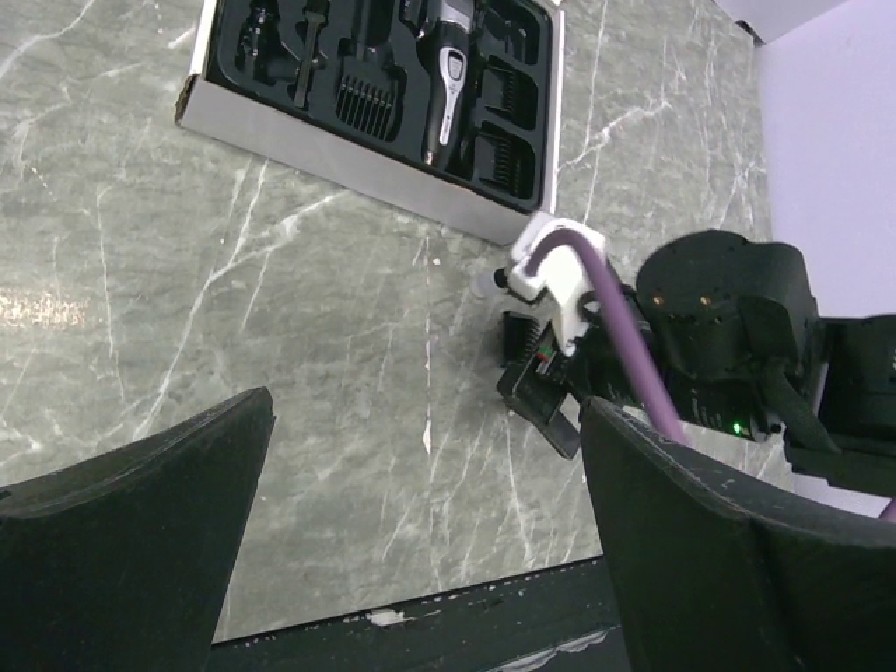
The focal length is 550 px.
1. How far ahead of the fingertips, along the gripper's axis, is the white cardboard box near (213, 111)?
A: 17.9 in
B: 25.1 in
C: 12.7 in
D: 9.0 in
D
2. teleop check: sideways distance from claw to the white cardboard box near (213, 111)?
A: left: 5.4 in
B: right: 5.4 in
A
